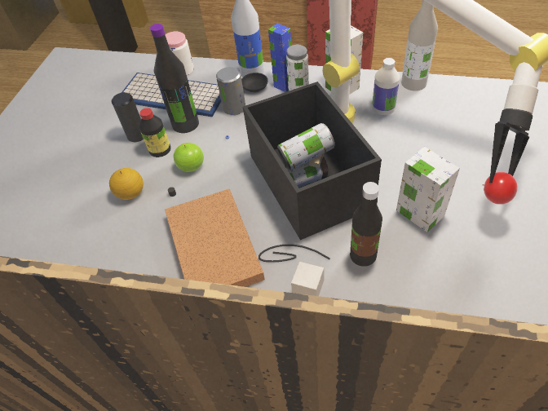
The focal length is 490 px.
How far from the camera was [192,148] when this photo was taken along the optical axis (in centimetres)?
123.2

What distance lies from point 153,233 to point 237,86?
46.1cm

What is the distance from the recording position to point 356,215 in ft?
3.13

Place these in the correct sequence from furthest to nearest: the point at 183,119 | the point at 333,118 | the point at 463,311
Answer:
1. the point at 183,119
2. the point at 333,118
3. the point at 463,311

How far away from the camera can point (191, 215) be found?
1145mm

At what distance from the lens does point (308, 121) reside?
1.27 meters

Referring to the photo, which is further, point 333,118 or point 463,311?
point 333,118

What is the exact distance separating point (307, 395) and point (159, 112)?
0.95m

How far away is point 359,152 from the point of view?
109.6 cm

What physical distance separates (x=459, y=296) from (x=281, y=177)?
1.484ft

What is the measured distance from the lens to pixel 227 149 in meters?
1.32

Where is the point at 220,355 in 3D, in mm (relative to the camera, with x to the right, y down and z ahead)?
(-78, 220, 719)

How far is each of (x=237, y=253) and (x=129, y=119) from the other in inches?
19.53

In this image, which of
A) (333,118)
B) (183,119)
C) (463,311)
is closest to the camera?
(463,311)

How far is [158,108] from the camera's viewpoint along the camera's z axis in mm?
1443

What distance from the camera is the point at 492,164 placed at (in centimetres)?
98.5

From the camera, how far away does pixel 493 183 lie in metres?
0.99

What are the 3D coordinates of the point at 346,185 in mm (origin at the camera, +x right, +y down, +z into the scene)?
(157, -43, 1036)

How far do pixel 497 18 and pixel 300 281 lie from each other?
0.67 metres

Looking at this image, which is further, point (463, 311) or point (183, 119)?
point (183, 119)

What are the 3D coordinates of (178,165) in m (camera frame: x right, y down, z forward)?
(-0.240, -0.099, 1.243)

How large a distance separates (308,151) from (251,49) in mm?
476
